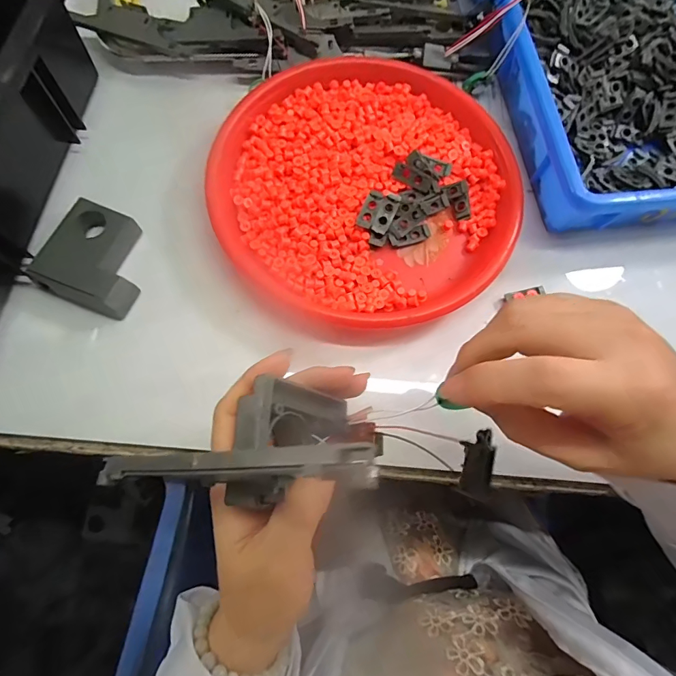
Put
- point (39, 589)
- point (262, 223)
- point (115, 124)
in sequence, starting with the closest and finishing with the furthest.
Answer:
point (262, 223) < point (115, 124) < point (39, 589)

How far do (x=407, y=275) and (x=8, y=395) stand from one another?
1.052 ft

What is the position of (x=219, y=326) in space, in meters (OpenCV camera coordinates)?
(-0.094, -0.009, 0.328)

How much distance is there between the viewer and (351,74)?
390mm

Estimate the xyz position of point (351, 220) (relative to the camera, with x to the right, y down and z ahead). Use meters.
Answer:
(0.011, -0.101, 0.352)

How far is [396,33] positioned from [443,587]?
496 mm

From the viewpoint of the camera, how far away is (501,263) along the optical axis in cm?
33.1

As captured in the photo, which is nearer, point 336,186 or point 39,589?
point 336,186

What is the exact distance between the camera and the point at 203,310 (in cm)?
33.3

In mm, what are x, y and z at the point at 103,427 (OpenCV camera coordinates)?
(-175, 67, 308)

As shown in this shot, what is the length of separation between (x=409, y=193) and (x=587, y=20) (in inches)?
9.97

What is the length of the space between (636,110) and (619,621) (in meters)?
0.97

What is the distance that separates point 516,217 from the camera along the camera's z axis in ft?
1.13

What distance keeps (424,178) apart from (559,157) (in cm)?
10.6

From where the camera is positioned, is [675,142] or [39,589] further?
[39,589]

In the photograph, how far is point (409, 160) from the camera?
364 mm

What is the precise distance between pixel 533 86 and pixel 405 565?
0.42 metres

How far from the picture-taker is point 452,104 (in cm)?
37.8

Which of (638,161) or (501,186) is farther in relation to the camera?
(638,161)

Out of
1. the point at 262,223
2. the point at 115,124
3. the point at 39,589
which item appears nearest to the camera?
the point at 262,223

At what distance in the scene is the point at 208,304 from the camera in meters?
0.33

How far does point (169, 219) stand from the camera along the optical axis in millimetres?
354

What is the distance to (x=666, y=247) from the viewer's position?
14.80 inches
